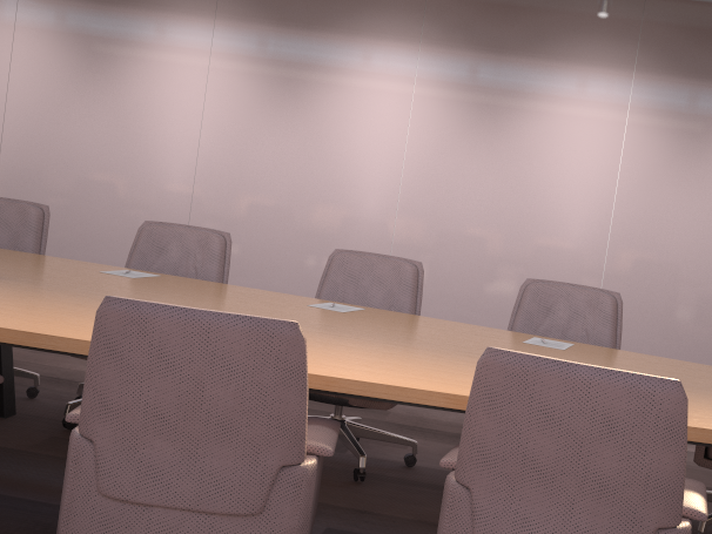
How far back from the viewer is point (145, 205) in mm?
8019

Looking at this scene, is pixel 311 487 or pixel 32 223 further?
pixel 32 223

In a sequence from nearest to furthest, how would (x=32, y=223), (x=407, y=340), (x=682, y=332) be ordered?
1. (x=407, y=340)
2. (x=32, y=223)
3. (x=682, y=332)

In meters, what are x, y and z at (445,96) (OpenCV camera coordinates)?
(0.66, -1.24, 7.56)

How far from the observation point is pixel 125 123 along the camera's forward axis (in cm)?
801

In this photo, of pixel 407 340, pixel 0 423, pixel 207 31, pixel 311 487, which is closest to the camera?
pixel 311 487

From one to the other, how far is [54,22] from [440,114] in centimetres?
303

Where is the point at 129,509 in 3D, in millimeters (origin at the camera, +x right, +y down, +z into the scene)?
(-521, 562, 2457)

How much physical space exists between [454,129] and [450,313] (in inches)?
53.2

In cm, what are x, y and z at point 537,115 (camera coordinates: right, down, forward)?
(131, -109, 745)

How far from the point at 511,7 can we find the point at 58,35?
135 inches

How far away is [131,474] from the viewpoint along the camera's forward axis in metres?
2.45

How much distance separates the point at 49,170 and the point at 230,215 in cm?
146

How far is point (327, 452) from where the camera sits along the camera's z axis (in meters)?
2.61

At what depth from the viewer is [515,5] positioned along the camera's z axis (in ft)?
24.4

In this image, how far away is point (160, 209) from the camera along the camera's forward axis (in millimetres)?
8002

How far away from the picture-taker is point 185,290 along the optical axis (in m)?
4.30

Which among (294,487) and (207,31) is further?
(207,31)

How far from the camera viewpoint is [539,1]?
740 cm

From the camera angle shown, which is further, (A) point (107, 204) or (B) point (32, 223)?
(A) point (107, 204)

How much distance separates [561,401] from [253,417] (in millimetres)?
704

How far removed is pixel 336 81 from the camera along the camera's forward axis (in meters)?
7.70

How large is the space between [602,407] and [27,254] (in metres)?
3.30
